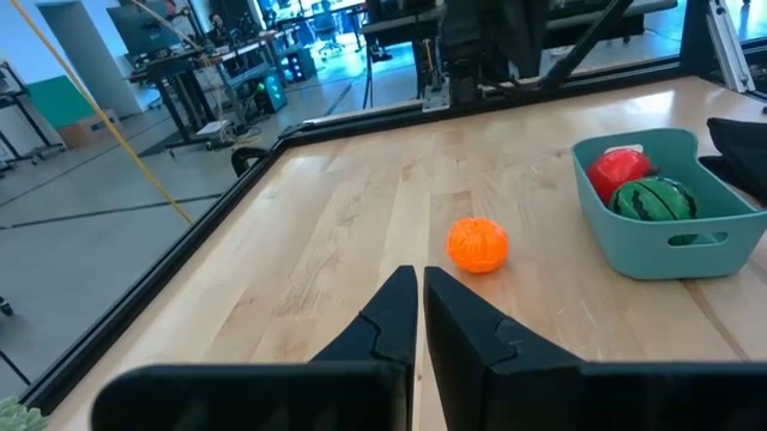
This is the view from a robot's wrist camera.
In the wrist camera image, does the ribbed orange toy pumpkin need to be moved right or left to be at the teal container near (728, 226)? right
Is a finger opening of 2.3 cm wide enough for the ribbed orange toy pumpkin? no
